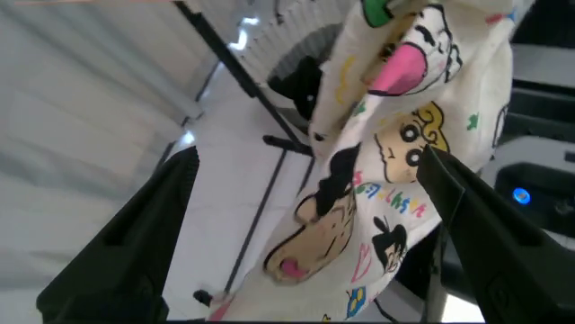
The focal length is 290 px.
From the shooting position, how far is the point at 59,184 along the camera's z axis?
114.9 cm

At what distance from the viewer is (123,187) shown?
1399 mm

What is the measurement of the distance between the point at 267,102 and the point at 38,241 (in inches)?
42.92

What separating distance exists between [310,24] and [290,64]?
158mm

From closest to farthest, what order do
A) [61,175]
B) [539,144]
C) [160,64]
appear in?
[539,144] → [61,175] → [160,64]

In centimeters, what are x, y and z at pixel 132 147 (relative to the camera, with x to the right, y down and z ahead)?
(-74.3, -8.6, 140.4)

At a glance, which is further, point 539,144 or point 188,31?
point 188,31

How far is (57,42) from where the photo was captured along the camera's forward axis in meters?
1.007

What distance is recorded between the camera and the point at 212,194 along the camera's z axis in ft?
4.444

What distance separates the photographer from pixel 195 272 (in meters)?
1.235

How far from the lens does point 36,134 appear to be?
1062mm

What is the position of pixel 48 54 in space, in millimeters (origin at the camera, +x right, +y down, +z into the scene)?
(-837, -390, 1012)

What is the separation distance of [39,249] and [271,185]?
97.7cm

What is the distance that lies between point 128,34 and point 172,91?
29.1 centimetres

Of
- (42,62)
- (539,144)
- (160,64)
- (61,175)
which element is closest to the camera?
(539,144)

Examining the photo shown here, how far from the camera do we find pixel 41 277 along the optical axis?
3.842 feet

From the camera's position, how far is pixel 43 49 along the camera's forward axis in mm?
999

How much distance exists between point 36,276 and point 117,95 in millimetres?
798

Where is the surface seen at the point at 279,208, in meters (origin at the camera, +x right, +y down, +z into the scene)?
(-0.024, 0.179, 1.202)

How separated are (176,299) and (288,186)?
66.8cm

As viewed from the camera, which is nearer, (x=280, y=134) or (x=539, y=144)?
(x=539, y=144)

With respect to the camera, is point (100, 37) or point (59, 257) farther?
point (59, 257)

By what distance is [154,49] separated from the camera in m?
1.318
